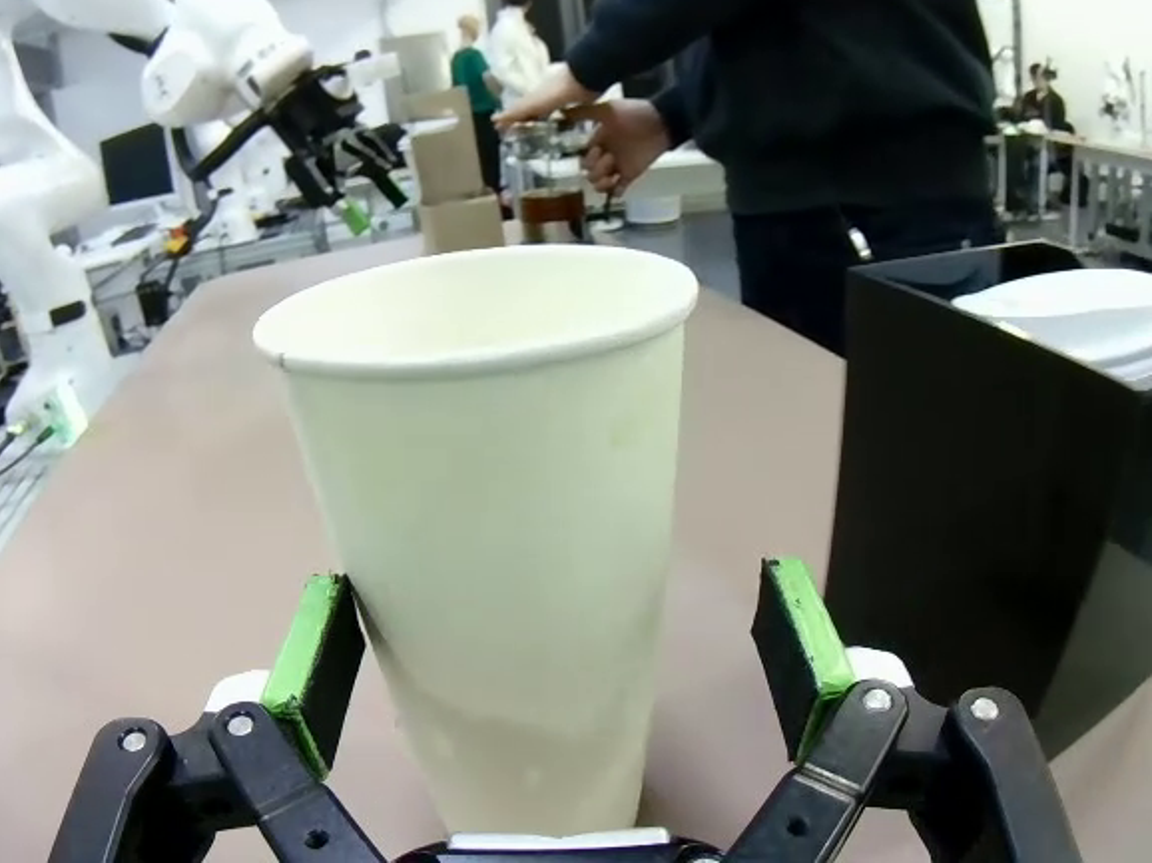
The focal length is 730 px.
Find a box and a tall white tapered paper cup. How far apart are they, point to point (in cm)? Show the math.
Box: pixel (455, 226), depth ≈ 82.2 cm
Tall white tapered paper cup: pixel (485, 395), depth ≈ 9.6 cm
Gap in the image plane ≈ 21.1 cm
Depth gap = 82.2 − 9.6 = 72.6 cm
Distance = √(gap in the image plane² + depth gap²) = √(21.1² + 72.6²) = 75.6 cm
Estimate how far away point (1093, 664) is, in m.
0.151
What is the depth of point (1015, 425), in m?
0.151
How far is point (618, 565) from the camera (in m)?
0.123
